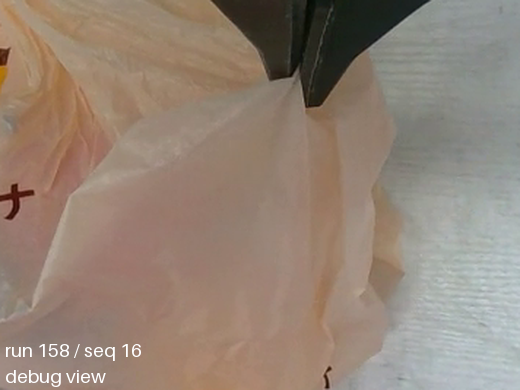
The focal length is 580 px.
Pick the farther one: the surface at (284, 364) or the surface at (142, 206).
The surface at (284, 364) is more distant.
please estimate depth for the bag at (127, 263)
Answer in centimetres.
Depth: 14.2 centimeters.
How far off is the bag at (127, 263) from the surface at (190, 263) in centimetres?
They're about 1.5 centimeters apart.
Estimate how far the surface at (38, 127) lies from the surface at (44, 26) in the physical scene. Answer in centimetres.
Around 2.9 centimeters.
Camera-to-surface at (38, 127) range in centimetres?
15.3 centimeters.
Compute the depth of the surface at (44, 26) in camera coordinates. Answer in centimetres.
Around 15.7 centimeters.
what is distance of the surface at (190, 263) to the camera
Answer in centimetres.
14.7 centimeters from the camera.
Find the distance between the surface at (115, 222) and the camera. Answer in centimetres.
About 13.5 centimeters from the camera.
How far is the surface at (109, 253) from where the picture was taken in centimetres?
I'd say 13.9 centimeters.
